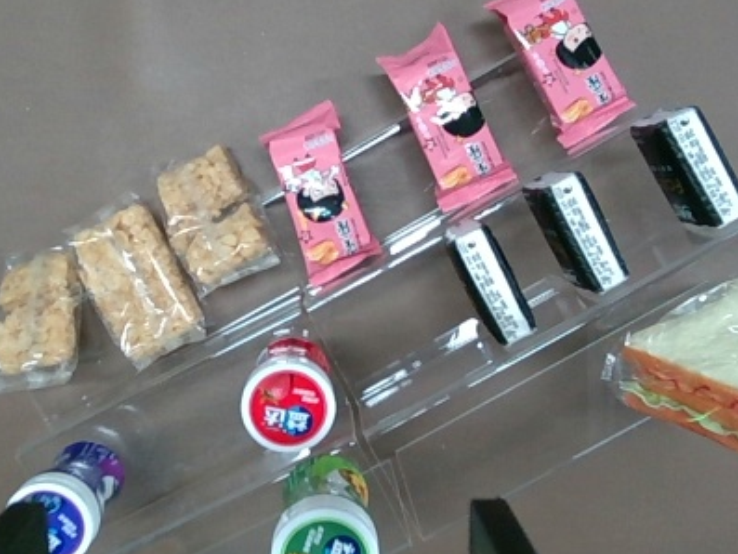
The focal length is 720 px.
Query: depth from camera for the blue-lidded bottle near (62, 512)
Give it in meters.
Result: Its depth is about 0.414m.
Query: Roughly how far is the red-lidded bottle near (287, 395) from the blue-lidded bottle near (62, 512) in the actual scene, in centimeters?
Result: Around 15.3cm.
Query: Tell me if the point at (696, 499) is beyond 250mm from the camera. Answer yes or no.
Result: yes
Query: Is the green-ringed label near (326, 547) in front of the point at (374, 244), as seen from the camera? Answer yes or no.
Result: yes
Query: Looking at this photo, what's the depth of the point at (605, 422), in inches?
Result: I'd estimate 23.9in.
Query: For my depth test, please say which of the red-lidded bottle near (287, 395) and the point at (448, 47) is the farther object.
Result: The point at (448, 47) is deeper.
